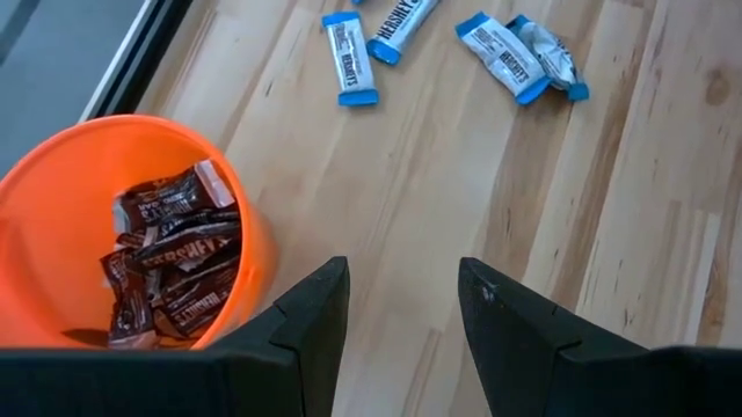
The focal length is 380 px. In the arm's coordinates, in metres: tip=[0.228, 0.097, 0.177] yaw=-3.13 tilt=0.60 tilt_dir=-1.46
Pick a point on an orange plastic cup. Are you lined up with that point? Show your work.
Orange plastic cup: pixel (70, 174)
Going straight down, the gripper lands at: (404, 294)
Error right in the image ~ -0.199 m
Error up in the image ~ 0.068 m
Image right, in the arm's axes = (cos(yaw), sin(yaw)) = (cos(-3.13), sin(-3.13)) = (-1.000, -0.012)
Image up, in the arm's axes = (-sin(yaw), cos(yaw)) = (0.012, -1.000)
Move = error right * image right + error up * image up = -0.199 * (-1.000, -0.012) + 0.068 * (0.012, -1.000) = (0.200, -0.066) m
Goal = tip + move = (0.228, 0.097) + (0.200, -0.066) = (0.428, 0.031) m
Length of the move = sqrt(0.200**2 + (-0.066)**2) = 0.211 m
Lined up (within 0.02 m)? 0.211 >= 0.02, so no
